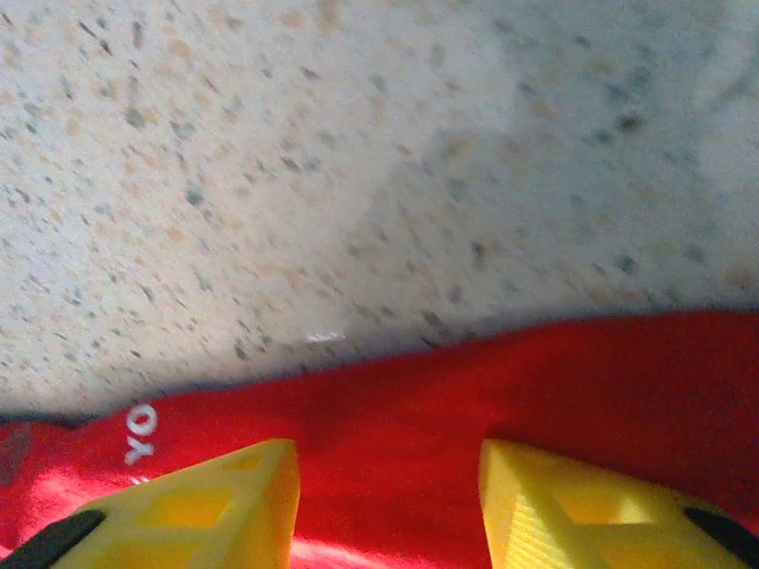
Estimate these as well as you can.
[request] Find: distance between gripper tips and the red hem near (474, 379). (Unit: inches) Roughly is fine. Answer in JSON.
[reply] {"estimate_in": 1}
